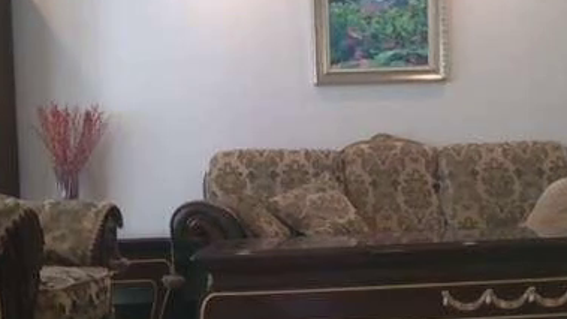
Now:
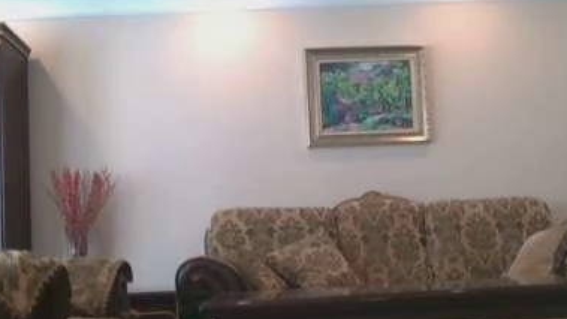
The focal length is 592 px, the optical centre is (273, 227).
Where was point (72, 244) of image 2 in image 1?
[62, 187]
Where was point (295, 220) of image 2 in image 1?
[299, 163]
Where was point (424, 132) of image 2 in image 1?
[440, 70]
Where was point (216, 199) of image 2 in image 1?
[215, 140]
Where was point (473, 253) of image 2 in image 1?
[489, 201]
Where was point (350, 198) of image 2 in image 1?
[359, 140]
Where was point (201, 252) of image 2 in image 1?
[198, 196]
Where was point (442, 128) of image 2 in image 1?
[459, 65]
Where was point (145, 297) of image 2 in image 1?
[138, 243]
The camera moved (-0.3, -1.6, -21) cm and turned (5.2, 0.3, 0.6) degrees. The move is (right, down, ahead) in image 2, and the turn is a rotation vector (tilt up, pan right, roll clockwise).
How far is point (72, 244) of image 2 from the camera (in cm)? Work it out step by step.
Same point in image 1: (62, 187)
Lens distortion: small
Corrected for the turn = (62, 187) rotated by (-5.2, -0.3, -0.6) degrees = (59, 243)
Disparity in x = 59 - 72 = -13 px
Pixels from centre = 59 - 273 = -214 px
Depth = (focal length · move right - pixels from centre · move ahead) / disparity = (592 · (-0.3) - (-214) · (-21)) / (-13) = (-177.6 - 4494) / (-13) = -4671.6 / (-13) = 359.4 cm
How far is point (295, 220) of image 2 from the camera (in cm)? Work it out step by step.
Same point in image 1: (299, 163)
Lens distortion: small
Corrected for the turn = (299, 163) rotated by (-5.2, -0.3, -0.6) degrees = (295, 217)
Disparity in y = 217 - 220 = -3 px, too small to triangulate
Estimated depth ≈ 346.5 cm
